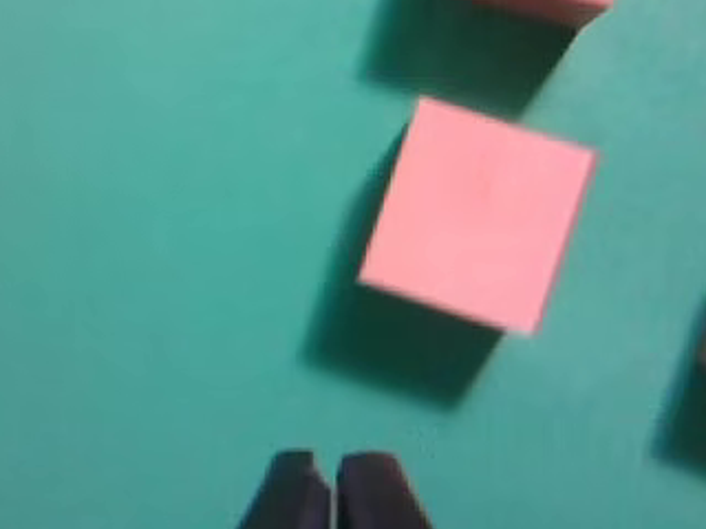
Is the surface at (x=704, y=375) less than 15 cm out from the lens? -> No.
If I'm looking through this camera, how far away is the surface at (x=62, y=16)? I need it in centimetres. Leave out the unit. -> 19.9
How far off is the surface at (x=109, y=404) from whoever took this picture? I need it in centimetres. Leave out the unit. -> 20.4
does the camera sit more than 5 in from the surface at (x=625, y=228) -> Yes.
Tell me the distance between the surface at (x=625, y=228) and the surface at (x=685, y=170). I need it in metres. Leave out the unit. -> 0.015
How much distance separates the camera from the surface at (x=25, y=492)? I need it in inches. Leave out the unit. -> 8.1
